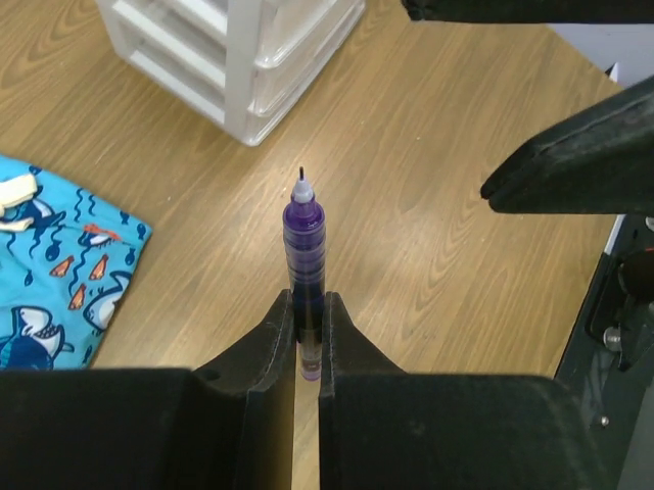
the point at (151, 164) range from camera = 385 mm
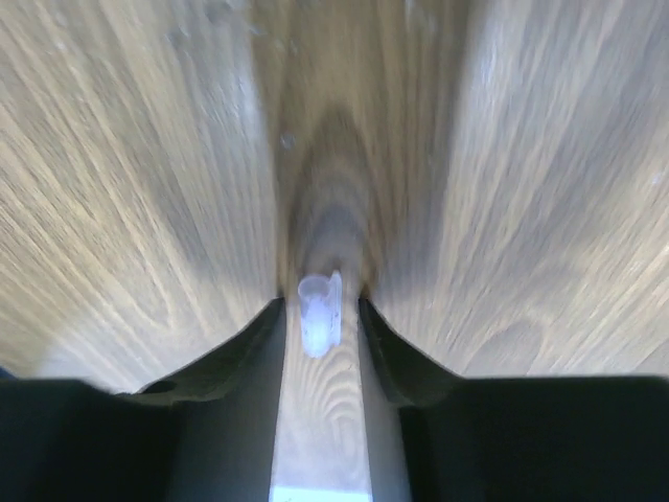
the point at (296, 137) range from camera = 97 mm
